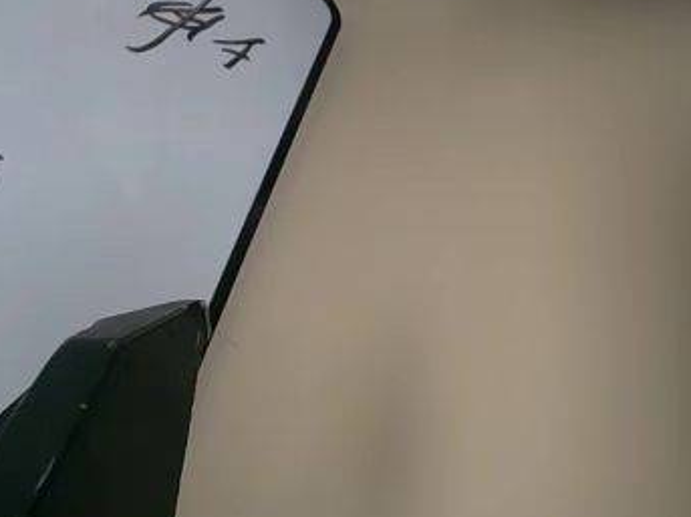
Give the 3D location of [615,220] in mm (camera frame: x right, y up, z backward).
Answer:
(97, 14, -279)

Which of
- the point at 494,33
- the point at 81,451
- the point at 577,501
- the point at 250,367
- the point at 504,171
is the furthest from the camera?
the point at 494,33

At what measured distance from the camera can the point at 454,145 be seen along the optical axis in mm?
312

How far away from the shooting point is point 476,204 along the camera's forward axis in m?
0.290

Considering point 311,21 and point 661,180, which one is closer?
point 661,180

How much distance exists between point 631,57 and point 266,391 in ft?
0.708

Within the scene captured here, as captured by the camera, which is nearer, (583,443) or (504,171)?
(583,443)

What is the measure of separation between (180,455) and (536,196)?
0.220 m

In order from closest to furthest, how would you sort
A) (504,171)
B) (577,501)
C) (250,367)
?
1. (577,501)
2. (250,367)
3. (504,171)

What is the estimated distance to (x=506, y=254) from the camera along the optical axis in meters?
0.274

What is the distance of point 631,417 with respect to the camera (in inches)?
8.97

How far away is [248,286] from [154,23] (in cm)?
10.5

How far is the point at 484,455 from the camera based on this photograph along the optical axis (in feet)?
0.739

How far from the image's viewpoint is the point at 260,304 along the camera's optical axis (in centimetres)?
26.9

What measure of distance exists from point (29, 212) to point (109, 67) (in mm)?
65

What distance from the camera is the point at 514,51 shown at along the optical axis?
347mm

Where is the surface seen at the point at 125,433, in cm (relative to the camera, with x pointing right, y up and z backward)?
(-2.1, -1.7, -7.8)

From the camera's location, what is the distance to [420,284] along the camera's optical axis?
0.881ft

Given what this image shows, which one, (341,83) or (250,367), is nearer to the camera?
(250,367)

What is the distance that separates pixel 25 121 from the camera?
253 millimetres

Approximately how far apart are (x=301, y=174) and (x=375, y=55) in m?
0.078

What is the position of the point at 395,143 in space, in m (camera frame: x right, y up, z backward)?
(0.020, 0.045, -0.315)

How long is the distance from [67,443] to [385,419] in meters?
0.176
